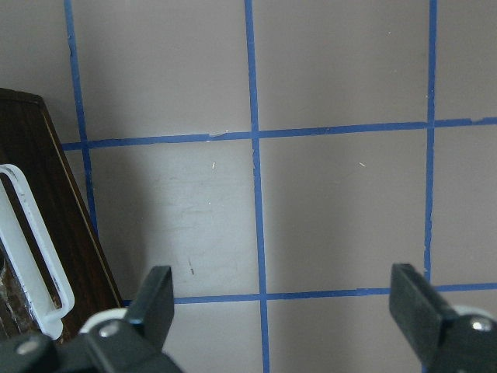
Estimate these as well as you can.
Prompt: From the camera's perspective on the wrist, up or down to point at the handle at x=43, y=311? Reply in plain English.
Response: Head down to aim at the handle at x=43, y=311.

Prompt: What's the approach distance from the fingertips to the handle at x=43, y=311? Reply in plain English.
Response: The handle at x=43, y=311 is 7.0 inches ahead.

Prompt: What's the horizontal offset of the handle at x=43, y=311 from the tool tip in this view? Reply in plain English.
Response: 9.0 inches to the left, roughly.

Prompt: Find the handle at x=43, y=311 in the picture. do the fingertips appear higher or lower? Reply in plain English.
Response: The fingertips are higher in the picture.

